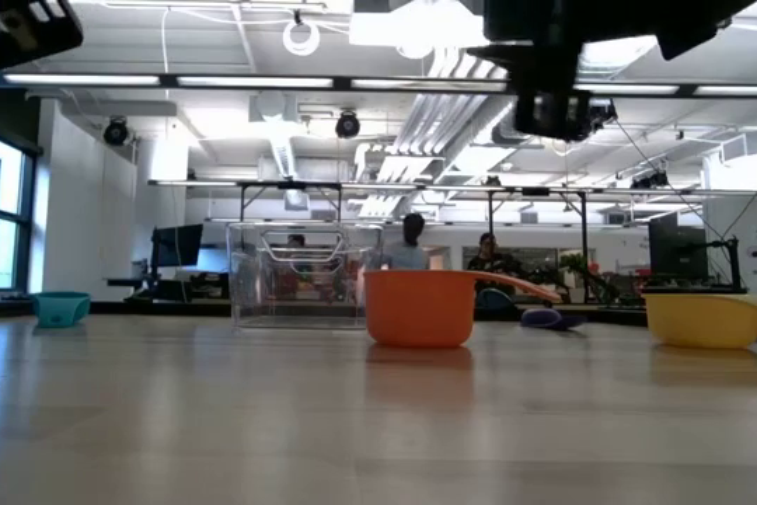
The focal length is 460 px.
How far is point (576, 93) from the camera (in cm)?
32.9
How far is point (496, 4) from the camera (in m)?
0.368
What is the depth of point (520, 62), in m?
0.297
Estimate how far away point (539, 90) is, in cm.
32.7
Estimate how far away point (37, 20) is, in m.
0.246
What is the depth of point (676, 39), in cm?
36.1
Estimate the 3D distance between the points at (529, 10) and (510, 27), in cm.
1.7
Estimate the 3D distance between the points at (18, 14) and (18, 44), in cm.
2.1
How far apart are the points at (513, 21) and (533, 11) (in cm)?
1.6
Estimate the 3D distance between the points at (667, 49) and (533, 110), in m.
0.120
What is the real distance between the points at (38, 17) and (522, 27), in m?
0.336
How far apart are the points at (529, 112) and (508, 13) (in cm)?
8.1
